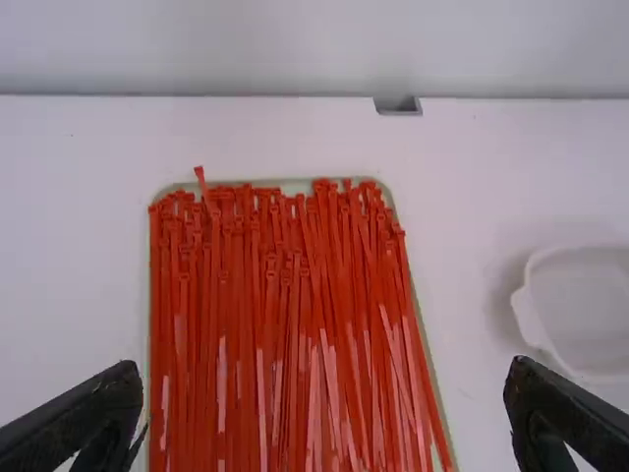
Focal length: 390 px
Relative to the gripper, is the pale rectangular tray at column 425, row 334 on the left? nope
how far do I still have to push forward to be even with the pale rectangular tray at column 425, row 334 ~235 millimeters
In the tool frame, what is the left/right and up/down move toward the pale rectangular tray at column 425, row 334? right 103 millimeters; down 184 millimeters
